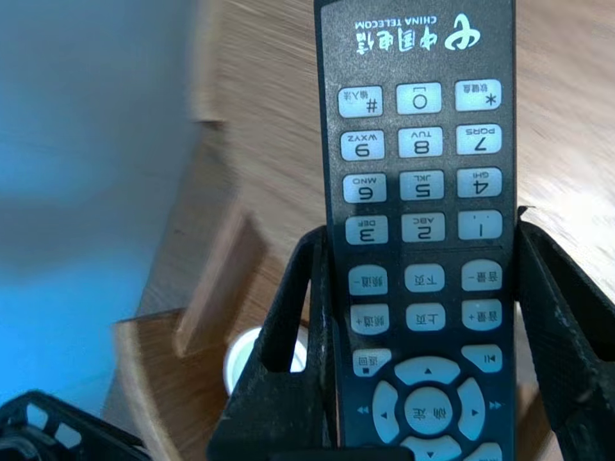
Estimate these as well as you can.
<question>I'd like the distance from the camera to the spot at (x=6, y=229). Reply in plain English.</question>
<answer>The depth of the spot at (x=6, y=229) is 0.689 meters.</answer>
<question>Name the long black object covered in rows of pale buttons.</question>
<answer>It is a remote control.</answer>
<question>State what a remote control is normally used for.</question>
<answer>Operating a TV or set-top box</answer>
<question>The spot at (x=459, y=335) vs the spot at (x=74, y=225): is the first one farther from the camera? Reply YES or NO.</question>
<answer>NO</answer>
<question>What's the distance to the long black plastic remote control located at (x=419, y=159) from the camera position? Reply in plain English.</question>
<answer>The long black plastic remote control located at (x=419, y=159) sits 0.097 meters from the camera.</answer>
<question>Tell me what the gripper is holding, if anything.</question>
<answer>The gripper is holding a black remote control between its fingers.</answer>
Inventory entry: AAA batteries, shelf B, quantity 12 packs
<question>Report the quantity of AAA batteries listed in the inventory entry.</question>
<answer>The entry lists 12 packs of AAA batteries.</answer>
